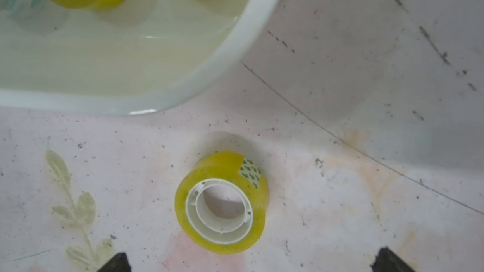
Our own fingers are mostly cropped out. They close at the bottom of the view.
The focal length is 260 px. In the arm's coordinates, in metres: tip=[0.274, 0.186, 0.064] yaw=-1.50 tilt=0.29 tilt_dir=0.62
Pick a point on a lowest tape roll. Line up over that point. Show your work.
Lowest tape roll: at (226, 175)
Spot straight below the gripper: (262, 208)
Gap right in the image ≈ -0.017 m
Gap up in the image ≈ 0.016 m
Image right, in the arm's axes = (cos(yaw), sin(yaw)) = (cos(-1.50), sin(-1.50)) = (0.071, -0.997)
Image up, in the arm's axes = (-sin(yaw), cos(yaw)) = (0.997, 0.071)
Move = gap right · image right + gap up · image up = -0.017 · (0.071, -0.997) + 0.016 · (0.997, 0.071) = (0.015, 0.018) m
New position = tip + move = (0.274, 0.186) + (0.015, 0.018) = (0.289, 0.204) m
Length of the move = √(0.015² + 0.018²) = 0.023 m
Lined up before the move (within 0.02 m)? 0.023 ≥ 0.02, so no
